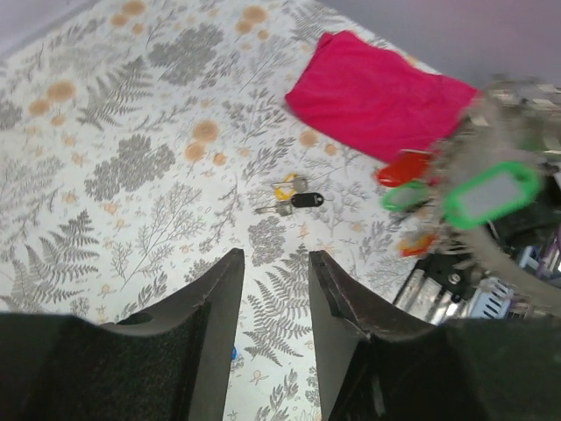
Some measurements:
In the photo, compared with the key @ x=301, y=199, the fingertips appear lower.
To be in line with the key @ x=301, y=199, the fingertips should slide 3.1 centimeters right.
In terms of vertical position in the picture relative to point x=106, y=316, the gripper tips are further up.
